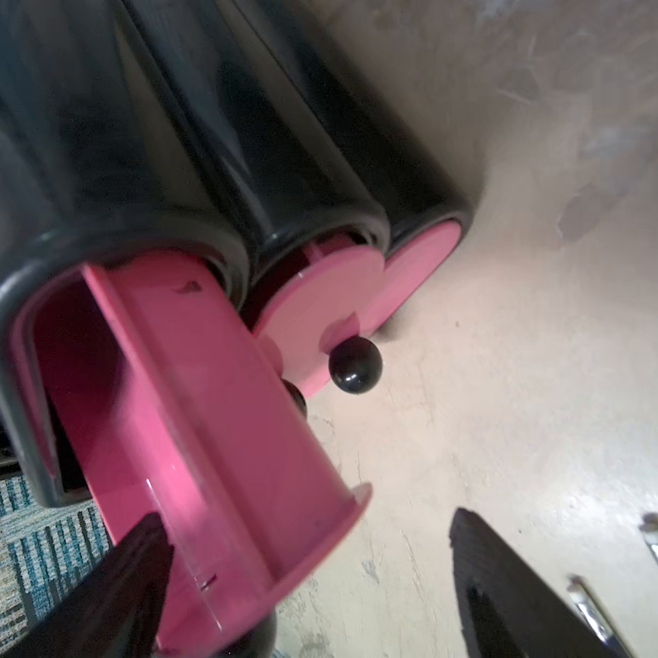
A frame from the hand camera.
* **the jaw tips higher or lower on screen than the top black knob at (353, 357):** Lower
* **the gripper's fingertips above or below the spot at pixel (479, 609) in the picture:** Above
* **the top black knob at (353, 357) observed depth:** 20 centimeters
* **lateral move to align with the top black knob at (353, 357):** Right 2 centimeters
